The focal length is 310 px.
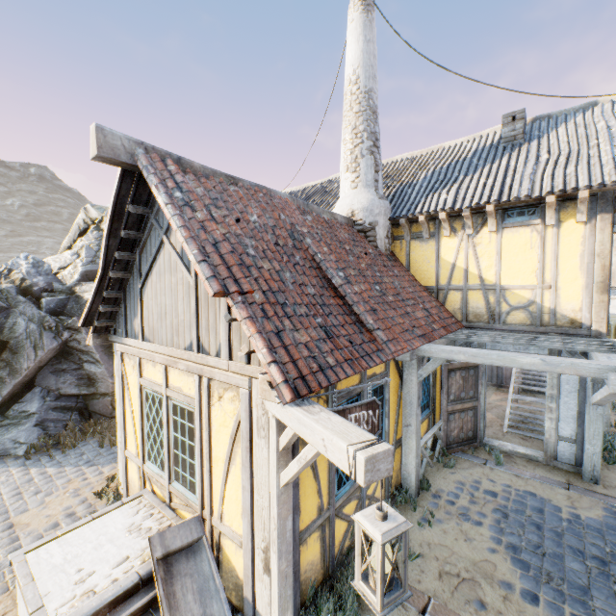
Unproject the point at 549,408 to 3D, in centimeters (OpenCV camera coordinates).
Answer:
(534, 223, 682)

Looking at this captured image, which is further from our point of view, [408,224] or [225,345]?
[408,224]

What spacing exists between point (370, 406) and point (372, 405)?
5 cm

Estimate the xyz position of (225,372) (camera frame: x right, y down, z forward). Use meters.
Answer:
(-0.94, 0.73, 3.52)

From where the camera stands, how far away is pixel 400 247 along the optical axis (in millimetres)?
8781

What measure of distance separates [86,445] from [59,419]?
1288 millimetres

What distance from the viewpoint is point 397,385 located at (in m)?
5.77

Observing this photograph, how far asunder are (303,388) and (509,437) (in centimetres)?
803

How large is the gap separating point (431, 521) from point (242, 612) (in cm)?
319

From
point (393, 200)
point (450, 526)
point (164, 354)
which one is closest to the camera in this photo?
point (164, 354)

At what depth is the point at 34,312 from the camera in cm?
883

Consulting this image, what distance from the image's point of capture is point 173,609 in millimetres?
3266

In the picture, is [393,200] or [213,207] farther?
[393,200]

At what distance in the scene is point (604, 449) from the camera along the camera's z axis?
7.07 m

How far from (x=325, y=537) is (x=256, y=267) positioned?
11.8 ft

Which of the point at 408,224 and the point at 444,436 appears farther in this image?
the point at 408,224

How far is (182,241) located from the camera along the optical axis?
10.9ft

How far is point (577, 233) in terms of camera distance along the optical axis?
6.42 meters

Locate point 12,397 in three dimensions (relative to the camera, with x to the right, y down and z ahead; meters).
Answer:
(-7.80, 2.35, 8.14)

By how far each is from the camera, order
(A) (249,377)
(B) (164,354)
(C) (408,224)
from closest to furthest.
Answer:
(A) (249,377), (B) (164,354), (C) (408,224)

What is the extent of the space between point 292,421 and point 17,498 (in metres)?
6.81

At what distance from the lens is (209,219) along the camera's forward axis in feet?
12.8

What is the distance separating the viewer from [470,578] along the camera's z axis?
4.19m
